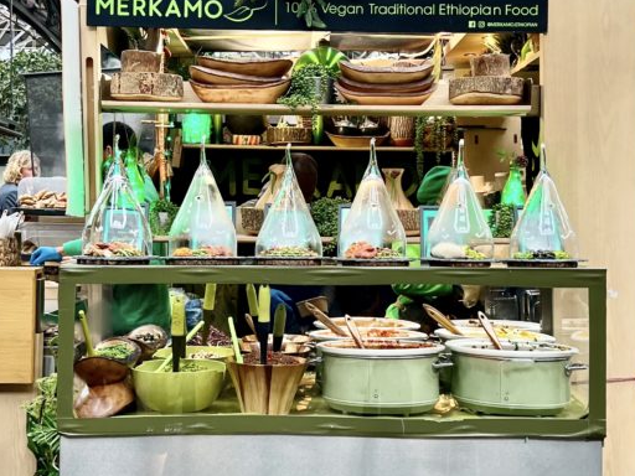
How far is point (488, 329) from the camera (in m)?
2.856
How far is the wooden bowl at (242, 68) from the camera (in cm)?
372.7
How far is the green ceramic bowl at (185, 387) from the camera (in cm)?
269.5
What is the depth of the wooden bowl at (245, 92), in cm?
374.4
